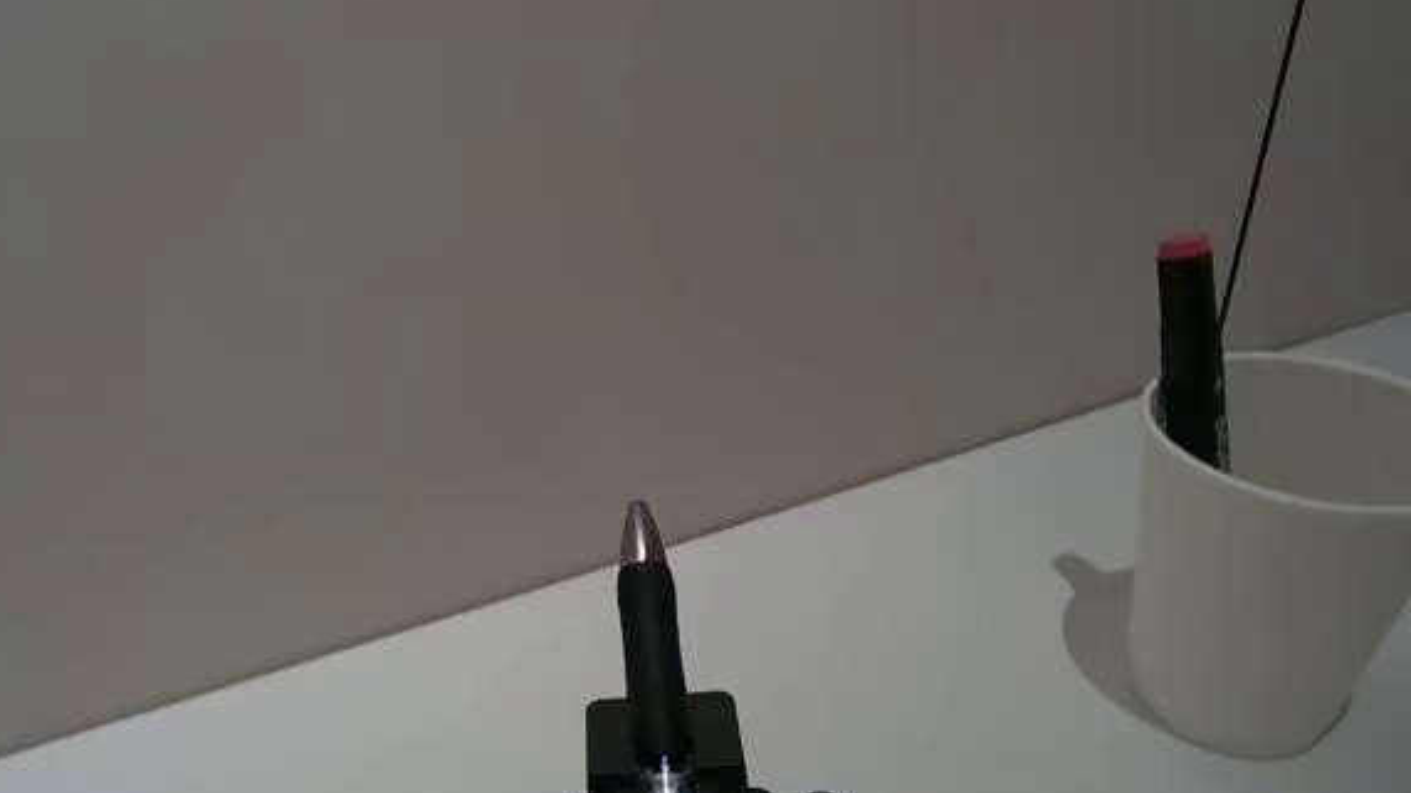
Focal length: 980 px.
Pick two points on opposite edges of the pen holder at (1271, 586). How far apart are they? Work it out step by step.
Actual size: about 13.0 cm
Opposite edges: (1261, 757), (1284, 358)
Size in pixels = sqrt((1284 - 1261)^2 + (757 - 358)^2) = 400 px
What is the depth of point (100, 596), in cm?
34.2
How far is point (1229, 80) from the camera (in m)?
0.437
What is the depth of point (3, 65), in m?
0.261
